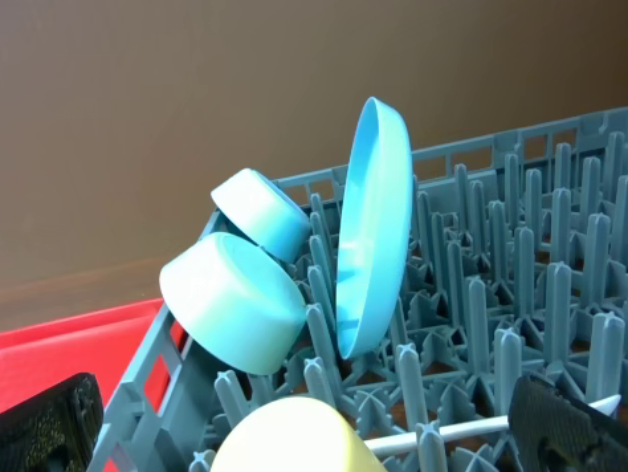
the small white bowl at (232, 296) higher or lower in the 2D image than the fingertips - higher
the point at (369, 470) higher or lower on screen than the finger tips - lower
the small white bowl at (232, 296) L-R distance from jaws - 49 mm to the left
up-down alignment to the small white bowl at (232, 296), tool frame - 82 mm down
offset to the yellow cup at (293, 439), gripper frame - 5 mm to the left / 65 mm down / 43 mm forward
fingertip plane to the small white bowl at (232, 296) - 170 mm
